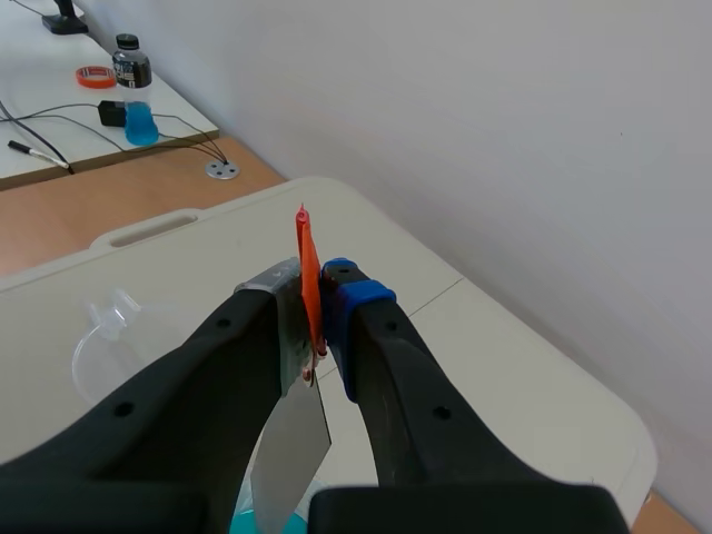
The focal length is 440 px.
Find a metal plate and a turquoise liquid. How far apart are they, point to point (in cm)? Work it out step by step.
Metal plate: pixel (216, 169), depth: about 97.6 cm
Turquoise liquid: pixel (141, 132), depth: about 96.4 cm
Difference in the image plane: about 18.3 cm
Depth difference = 97.6 - 96.4 = 1.2 cm
Distance = sqrt(difference in the image plane^2 + depth difference^2) = sqrt(18.3^2 + 1.2^2) = 18.3 cm
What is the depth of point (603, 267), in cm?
57.3
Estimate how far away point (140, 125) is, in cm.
95.6
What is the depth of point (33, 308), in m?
0.402
